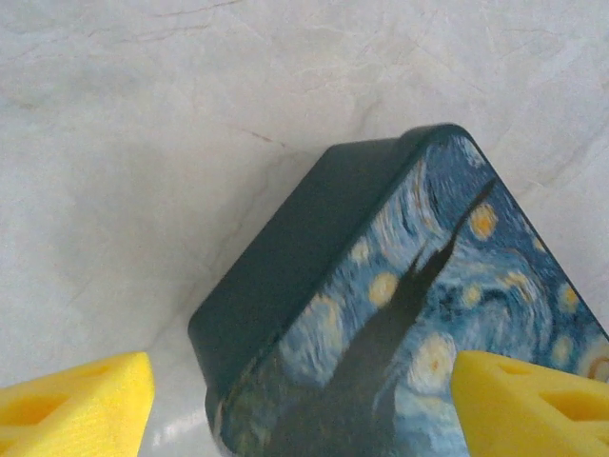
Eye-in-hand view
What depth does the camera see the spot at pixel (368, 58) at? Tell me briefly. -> The z-distance from the camera to the spot at pixel (368, 58) is 192 millimeters.
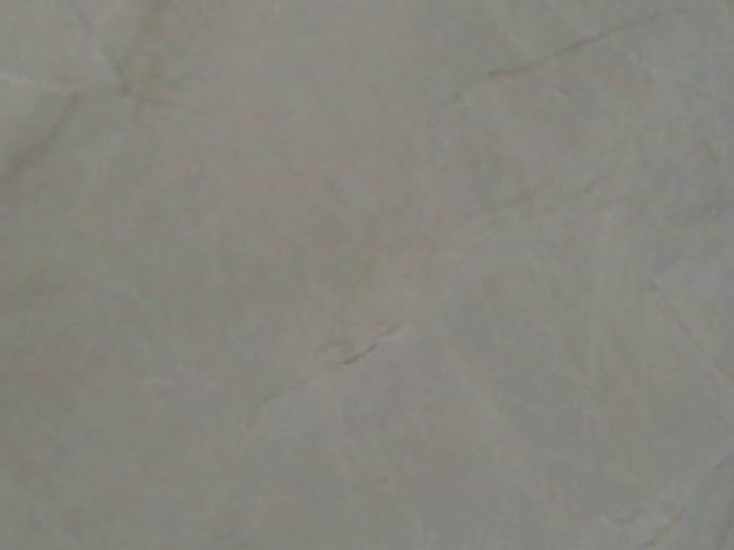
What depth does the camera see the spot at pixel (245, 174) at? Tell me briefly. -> The z-distance from the camera to the spot at pixel (245, 174) is 199 millimeters.
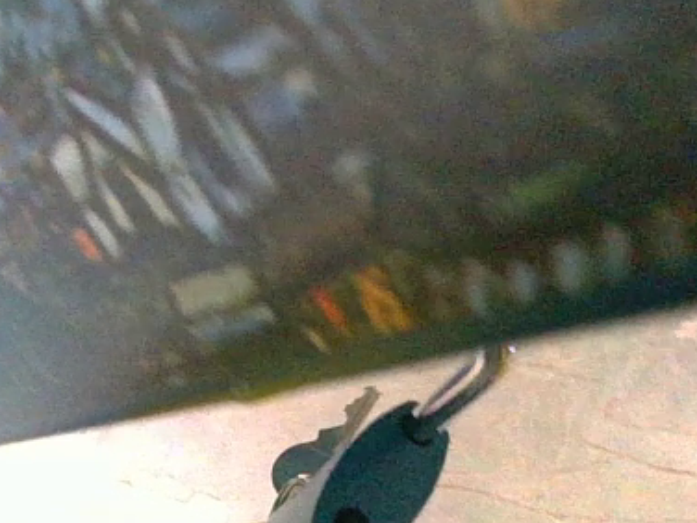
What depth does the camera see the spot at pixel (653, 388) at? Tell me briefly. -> The z-distance from the camera to the spot at pixel (653, 388) is 118 millimeters.
